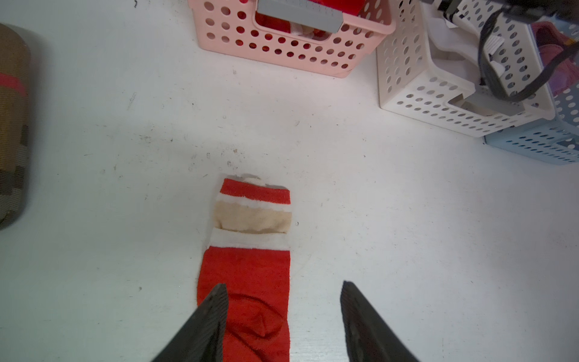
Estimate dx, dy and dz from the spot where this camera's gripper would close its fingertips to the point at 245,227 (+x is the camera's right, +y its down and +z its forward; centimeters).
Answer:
(-3.9, -0.6, 9.9)

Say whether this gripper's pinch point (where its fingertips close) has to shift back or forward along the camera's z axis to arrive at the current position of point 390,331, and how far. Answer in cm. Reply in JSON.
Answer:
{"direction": "back", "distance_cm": 2.9}

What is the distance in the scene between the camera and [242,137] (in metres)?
0.223

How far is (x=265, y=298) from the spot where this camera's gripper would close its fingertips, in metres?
0.108

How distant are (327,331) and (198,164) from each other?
0.658 feet

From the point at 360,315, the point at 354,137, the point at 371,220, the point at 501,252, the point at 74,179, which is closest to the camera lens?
the point at 360,315

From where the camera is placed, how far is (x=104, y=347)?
151 mm

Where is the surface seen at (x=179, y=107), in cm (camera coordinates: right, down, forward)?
(-11.0, -6.9, 21.1)

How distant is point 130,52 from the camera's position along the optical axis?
0.211m

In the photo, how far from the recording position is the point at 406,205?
0.863 ft

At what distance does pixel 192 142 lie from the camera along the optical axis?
20.6 cm

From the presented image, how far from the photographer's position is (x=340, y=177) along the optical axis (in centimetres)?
24.4

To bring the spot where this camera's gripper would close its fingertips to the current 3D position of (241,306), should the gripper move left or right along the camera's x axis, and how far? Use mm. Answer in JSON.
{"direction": "left", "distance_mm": 39}

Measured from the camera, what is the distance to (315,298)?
0.668 feet

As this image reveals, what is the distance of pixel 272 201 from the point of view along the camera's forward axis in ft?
0.687

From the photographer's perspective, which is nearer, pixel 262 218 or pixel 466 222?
pixel 262 218

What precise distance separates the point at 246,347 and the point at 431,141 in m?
0.339

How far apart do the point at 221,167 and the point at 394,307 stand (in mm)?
236

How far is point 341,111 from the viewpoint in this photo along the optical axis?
269mm

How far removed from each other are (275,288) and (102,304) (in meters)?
0.136

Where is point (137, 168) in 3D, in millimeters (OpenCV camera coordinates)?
(-137, -8, 187)

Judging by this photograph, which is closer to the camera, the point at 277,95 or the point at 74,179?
the point at 74,179

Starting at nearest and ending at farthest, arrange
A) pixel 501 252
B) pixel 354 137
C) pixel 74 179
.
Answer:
1. pixel 74 179
2. pixel 354 137
3. pixel 501 252

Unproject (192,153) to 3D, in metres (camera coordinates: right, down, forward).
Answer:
(-0.094, -0.023, 0.204)

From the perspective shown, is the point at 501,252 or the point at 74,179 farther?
the point at 501,252

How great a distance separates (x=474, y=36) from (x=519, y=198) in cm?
25.2

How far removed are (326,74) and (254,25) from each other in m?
0.113
